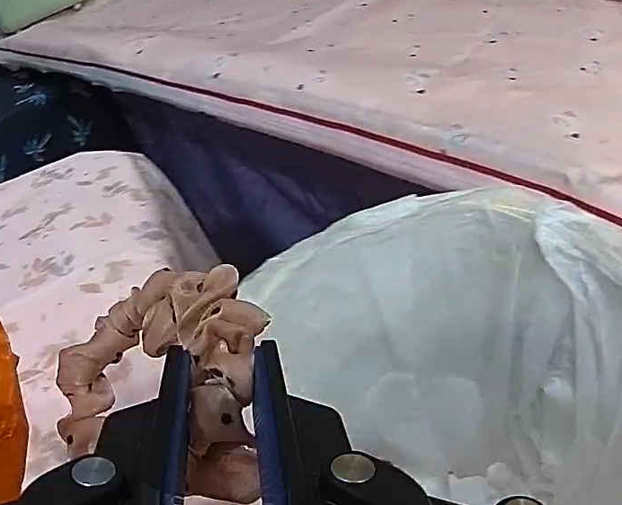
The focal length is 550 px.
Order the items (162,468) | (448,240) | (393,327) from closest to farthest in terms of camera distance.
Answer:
1. (162,468)
2. (448,240)
3. (393,327)

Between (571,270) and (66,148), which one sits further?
(66,148)

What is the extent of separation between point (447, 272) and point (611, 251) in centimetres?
11.5

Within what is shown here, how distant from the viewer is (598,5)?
533mm

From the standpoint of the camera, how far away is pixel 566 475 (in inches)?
13.58

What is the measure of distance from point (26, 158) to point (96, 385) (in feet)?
2.448

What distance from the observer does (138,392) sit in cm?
27.5

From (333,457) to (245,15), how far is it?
0.653m

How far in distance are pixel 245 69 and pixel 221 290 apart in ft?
1.273

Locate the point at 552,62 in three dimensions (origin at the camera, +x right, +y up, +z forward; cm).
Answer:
(21.5, 15.9, 43.4)

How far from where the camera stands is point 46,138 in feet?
2.571

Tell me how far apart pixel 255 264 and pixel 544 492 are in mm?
603

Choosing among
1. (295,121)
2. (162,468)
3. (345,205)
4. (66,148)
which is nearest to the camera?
(162,468)

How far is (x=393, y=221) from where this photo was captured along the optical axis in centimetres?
33.7

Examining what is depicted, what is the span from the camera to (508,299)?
356 millimetres

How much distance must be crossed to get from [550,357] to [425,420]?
13.1cm

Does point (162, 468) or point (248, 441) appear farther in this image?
point (248, 441)

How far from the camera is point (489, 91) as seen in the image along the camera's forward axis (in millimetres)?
400

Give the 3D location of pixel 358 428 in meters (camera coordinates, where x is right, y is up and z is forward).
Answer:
(0.040, -0.137, 0.424)

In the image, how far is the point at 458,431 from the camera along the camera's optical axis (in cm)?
43.8

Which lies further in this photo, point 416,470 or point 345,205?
point 345,205

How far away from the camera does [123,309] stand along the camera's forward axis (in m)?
0.147

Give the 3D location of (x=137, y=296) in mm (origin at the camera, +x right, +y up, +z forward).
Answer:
(-47, -12, 146)
